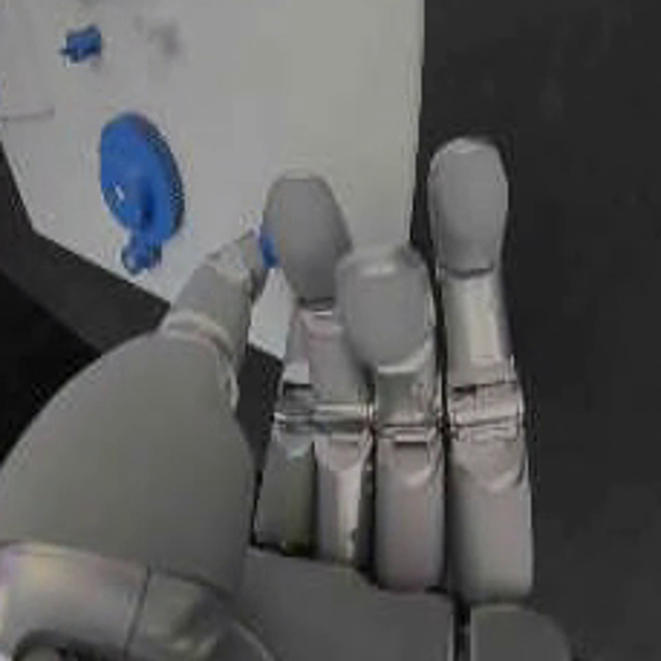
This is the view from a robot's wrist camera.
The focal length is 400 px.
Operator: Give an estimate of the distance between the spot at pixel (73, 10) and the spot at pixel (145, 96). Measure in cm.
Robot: Around 6.3 cm
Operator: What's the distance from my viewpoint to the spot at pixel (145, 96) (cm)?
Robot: Around 16.2 cm
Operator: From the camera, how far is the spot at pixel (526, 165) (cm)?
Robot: Around 11.4 cm
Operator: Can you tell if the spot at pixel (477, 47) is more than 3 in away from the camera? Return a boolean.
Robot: True
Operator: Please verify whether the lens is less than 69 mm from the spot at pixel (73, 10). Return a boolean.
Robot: False
